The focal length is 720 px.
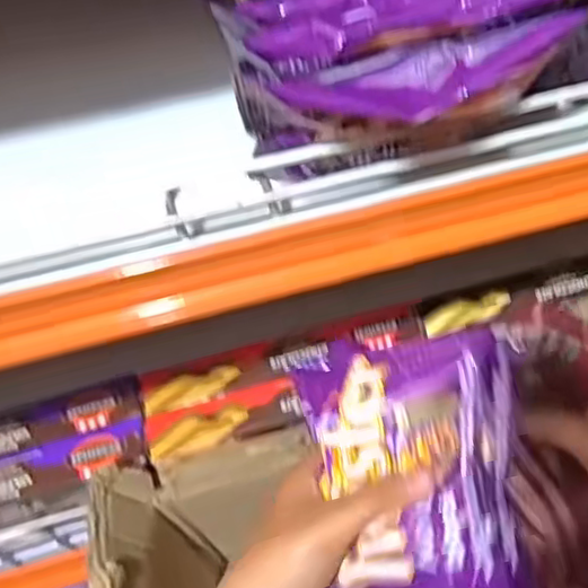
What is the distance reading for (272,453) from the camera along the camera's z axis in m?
0.460

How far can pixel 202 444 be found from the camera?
52.2 centimetres

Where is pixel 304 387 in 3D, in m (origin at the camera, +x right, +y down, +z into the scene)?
(0.007, 0.048, 0.365)

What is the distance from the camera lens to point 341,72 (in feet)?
0.969

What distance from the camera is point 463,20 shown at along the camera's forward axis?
27.9 centimetres

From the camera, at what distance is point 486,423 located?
0.348 meters

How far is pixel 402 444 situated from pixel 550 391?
92mm

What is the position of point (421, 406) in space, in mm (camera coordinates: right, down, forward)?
(62, 54, 336)

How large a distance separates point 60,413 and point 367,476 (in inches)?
11.60

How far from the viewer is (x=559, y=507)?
0.355 m

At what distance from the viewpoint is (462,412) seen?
329 mm

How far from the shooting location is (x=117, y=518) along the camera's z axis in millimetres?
469

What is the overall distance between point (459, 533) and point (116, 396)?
0.315 m

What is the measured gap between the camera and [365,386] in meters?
0.352

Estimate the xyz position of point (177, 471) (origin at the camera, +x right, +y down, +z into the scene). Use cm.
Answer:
(-7.0, 11.4, 47.7)
